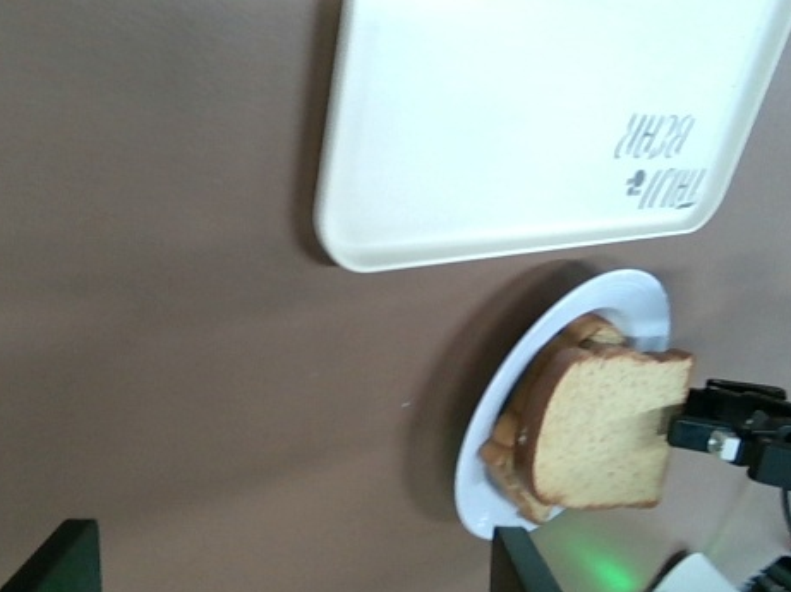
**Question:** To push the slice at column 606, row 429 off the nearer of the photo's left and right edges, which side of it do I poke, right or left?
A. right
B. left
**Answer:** B

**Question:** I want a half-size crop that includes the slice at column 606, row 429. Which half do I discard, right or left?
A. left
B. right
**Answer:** A

